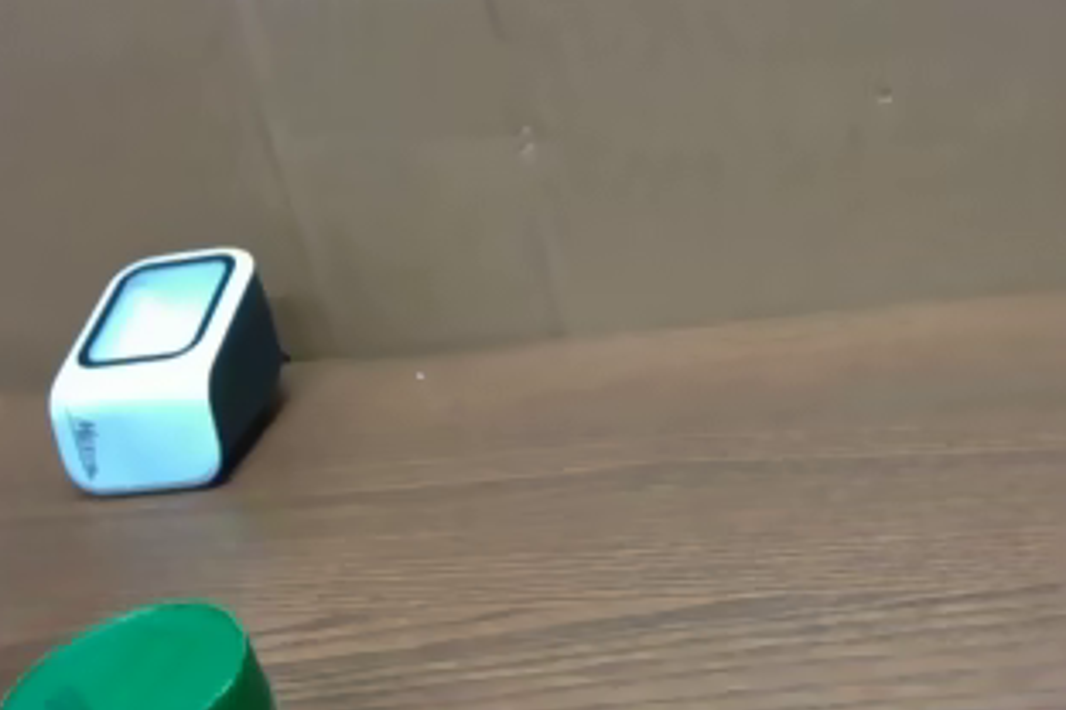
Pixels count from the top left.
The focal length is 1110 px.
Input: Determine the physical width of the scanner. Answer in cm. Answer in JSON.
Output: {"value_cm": 12}
